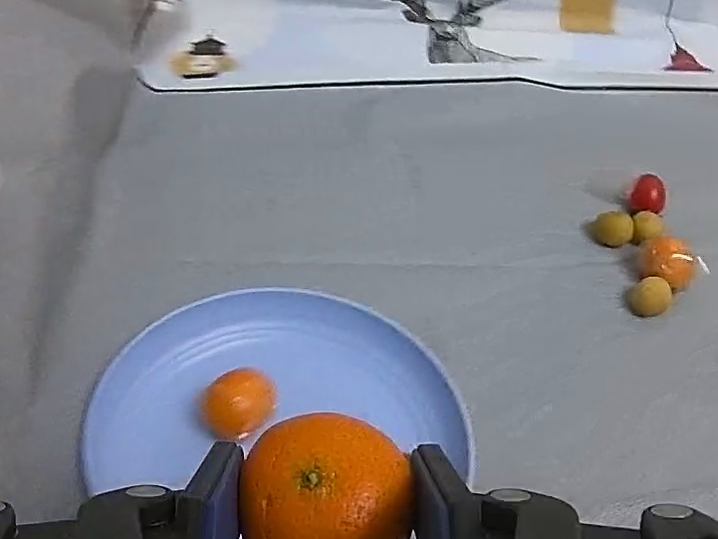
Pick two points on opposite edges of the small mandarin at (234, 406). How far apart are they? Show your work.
Physical size ≈ 4.1 cm
Opposite edges: (210, 431), (266, 375)
Apparent size = √((266 − 210)² + (431 − 375)²) = 79 px
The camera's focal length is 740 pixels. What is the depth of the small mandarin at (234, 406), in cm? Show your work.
Depth = focal length × physical size / apparent size = 740 × 4.1 / 79 = 38.4 cm
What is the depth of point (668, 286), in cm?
47.3
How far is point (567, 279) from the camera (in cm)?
49.7
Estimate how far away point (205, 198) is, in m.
0.524
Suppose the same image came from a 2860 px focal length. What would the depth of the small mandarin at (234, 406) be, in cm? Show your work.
Depth = focal length × physical size / apparent size = 2860 × 4.1 / 79 = 148.4 cm
